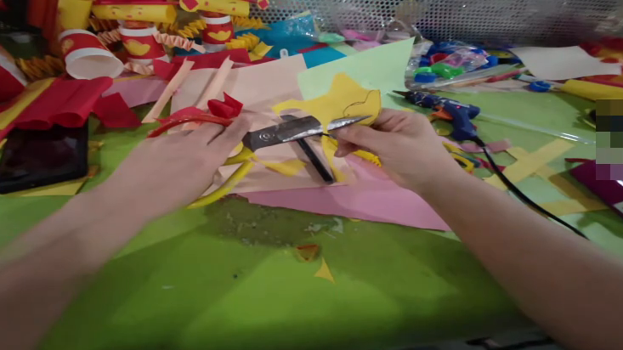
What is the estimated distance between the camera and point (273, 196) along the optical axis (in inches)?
10.92

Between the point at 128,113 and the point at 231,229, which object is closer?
the point at 231,229

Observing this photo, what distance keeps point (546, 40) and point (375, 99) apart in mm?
866

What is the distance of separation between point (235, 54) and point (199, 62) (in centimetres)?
6.9

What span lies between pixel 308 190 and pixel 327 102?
0.13m

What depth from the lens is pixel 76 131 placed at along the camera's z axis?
27.5 cm

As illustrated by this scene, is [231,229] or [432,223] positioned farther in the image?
[432,223]

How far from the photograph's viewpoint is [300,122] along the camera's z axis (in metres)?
0.22

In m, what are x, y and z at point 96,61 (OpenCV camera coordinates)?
(-0.311, -0.215, 0.318)

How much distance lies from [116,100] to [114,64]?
0.10m

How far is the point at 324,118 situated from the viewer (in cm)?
21.7

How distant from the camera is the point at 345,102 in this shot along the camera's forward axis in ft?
0.69

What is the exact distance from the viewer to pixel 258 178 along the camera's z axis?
0.943ft

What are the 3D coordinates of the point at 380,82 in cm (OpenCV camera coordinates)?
(11.1, -19.6, 41.8)

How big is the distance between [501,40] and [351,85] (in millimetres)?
741

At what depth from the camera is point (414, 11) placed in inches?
21.76

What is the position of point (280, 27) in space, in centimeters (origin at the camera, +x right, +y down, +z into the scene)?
(-5.9, -39.3, 47.7)

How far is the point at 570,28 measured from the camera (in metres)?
0.73

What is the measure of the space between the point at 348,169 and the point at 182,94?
26.5cm

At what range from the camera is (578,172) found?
0.39 m
